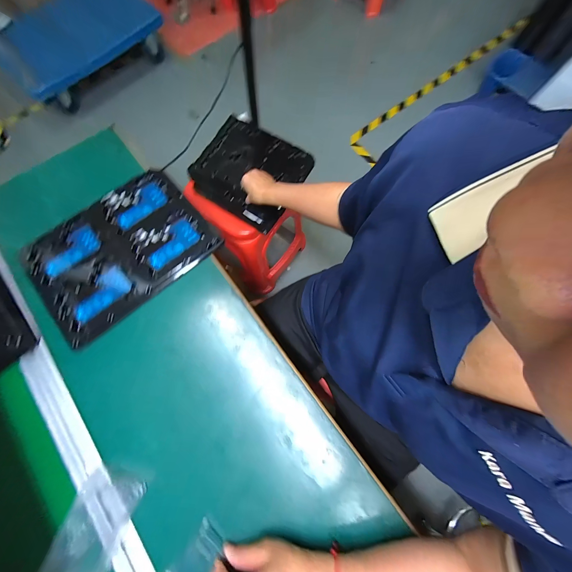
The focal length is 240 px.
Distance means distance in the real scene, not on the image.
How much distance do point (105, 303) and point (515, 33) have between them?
2.261m

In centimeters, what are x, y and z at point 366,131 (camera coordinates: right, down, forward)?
(44.9, -85.8, 134.0)

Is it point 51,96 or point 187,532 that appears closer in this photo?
point 187,532

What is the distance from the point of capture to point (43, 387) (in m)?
0.375

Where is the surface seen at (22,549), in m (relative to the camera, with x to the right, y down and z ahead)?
(-0.440, 0.441, 0.403)

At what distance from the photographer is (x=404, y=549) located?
305 mm

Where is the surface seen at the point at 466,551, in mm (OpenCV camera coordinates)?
(221, 324, 295)

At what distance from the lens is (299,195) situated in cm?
51.1

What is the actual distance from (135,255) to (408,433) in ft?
1.569

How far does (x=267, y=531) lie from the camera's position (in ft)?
1.043

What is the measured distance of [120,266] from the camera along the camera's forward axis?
0.413 metres

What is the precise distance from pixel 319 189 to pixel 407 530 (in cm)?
55.6

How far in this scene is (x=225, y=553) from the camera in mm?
306

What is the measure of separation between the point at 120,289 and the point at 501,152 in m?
0.493

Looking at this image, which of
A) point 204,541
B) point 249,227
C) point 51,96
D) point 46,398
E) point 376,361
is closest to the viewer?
point 376,361

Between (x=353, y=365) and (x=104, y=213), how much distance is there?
19.61 inches

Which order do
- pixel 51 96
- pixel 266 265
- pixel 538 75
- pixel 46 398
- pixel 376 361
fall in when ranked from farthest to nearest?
pixel 51 96, pixel 538 75, pixel 266 265, pixel 46 398, pixel 376 361

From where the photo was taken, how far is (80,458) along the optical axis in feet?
1.126

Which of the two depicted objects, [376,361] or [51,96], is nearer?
[376,361]

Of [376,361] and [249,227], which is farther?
[249,227]

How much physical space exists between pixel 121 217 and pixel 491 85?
182.2 centimetres

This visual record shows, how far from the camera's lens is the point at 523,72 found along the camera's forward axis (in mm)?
1173

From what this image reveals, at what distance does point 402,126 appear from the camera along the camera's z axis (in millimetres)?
1325
